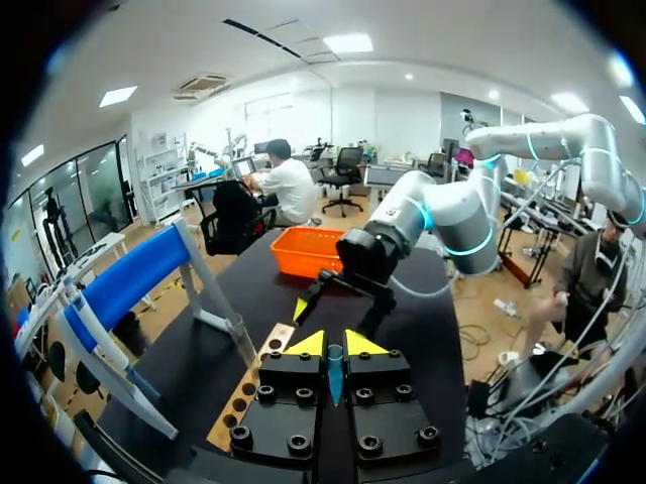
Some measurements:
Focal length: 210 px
Operator: camera to the surface at <358, 159> distance pls
Robot: 9.7 ft.
Operator: Between the surface at <491, 107> and the surface at <246, 113>, which is nearer the lens?
Robot: The surface at <491, 107>.
Operator: Say the depth of the surface at <297, 135>.
Robot: 16.0 ft.
Operator: Find the depth of the surface at <400, 349>.
Robot: 1.3 ft.
Operator: Check the photo: how much farther is the surface at <235, 162> than the surface at <402, 332>?
Robot: 5.0 ft.
